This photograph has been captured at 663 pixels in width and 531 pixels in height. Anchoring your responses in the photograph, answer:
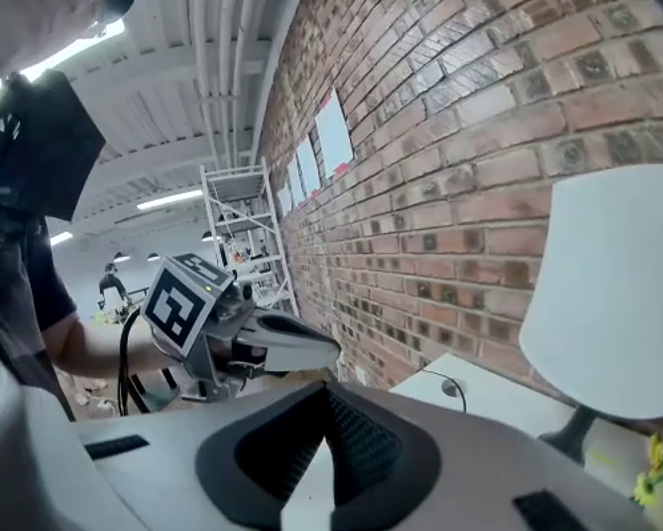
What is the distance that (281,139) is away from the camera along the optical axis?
125.4 cm

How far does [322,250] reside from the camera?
1.049m

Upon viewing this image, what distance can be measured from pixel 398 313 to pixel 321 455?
452mm

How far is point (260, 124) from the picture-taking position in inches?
69.73

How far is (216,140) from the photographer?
2077mm

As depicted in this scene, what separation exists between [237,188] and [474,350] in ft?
7.643

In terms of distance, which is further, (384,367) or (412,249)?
(384,367)

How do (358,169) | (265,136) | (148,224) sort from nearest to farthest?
(358,169)
(265,136)
(148,224)

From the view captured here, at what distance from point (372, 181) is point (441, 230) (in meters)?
0.271

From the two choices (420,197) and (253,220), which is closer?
(420,197)

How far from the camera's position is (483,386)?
0.995 feet

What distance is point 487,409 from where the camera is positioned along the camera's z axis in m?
0.250

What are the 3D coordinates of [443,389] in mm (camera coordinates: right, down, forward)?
(230, 248, 333)

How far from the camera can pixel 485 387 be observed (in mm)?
299

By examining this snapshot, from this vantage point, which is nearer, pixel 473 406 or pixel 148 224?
pixel 473 406

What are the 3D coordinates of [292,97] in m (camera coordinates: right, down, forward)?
(-0.215, -0.946, 0.942)

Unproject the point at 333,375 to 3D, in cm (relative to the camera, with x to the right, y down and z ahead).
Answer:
(1.7, 82.4, 136.9)

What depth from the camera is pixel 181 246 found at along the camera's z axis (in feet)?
11.073

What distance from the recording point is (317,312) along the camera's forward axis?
137.0cm

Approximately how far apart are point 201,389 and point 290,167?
1.291 meters

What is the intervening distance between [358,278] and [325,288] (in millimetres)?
393

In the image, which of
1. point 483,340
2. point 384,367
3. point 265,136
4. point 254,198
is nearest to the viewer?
point 483,340

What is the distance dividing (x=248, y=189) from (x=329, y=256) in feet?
5.626
